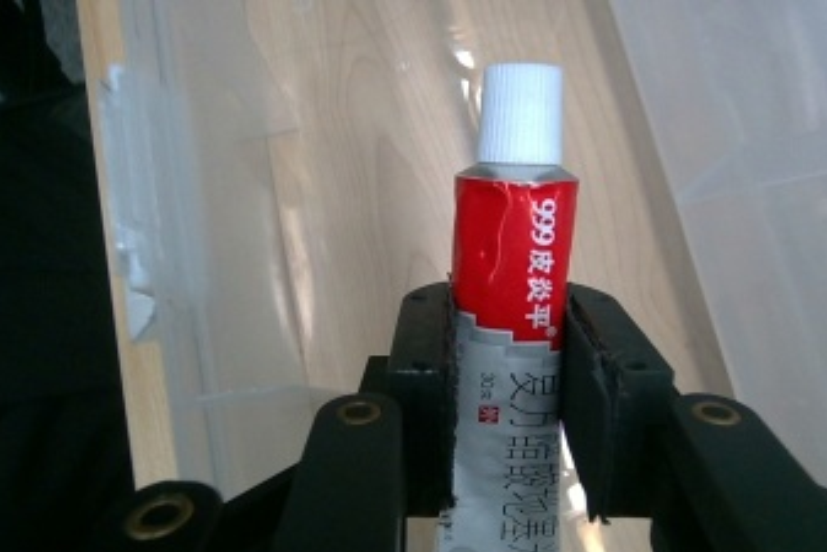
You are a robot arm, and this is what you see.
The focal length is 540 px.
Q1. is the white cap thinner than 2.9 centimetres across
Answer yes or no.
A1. yes

